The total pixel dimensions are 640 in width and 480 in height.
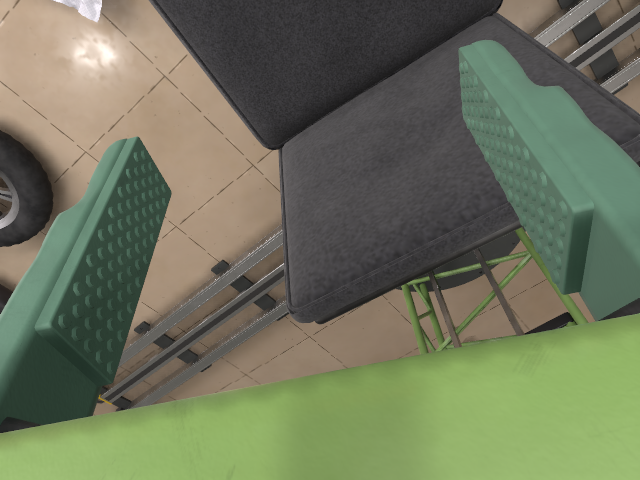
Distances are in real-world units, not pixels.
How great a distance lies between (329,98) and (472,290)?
3.678 ft

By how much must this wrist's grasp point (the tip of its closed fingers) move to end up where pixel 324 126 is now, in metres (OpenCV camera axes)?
(0.013, -0.158, 0.664)

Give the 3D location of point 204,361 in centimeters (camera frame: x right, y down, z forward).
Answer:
(-43.7, 46.0, 180.0)

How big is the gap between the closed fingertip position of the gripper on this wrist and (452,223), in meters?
0.40

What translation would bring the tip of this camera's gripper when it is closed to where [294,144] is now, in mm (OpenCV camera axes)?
(-39, -132, 686)

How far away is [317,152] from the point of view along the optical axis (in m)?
0.75

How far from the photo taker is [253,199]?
4.747 ft

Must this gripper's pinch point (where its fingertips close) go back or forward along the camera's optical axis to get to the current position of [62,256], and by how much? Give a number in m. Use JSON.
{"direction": "back", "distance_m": 0.040}

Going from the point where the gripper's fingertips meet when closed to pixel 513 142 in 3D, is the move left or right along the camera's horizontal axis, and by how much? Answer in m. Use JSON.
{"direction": "right", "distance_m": 0.045}

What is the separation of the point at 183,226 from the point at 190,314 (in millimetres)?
382

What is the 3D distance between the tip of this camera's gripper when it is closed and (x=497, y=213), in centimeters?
39.3

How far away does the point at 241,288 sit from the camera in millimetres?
1635

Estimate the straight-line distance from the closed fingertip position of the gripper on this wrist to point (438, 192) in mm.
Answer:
427

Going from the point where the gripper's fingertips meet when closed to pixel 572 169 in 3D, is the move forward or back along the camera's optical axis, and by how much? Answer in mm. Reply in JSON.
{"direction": "back", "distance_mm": 61}

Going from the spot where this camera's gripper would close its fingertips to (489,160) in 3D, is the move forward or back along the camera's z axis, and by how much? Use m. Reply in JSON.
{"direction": "back", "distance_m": 0.024}

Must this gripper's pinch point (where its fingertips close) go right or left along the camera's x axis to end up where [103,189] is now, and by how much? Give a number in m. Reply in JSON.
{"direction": "left", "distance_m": 0.049}

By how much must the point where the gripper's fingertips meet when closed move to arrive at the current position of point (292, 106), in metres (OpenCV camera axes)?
(-0.042, -0.194, 0.673)

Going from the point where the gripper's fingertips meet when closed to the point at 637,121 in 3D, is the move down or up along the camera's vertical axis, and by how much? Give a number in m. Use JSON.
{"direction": "up", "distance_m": 0.081}

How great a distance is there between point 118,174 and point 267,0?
2.233ft

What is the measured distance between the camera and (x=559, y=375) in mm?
44
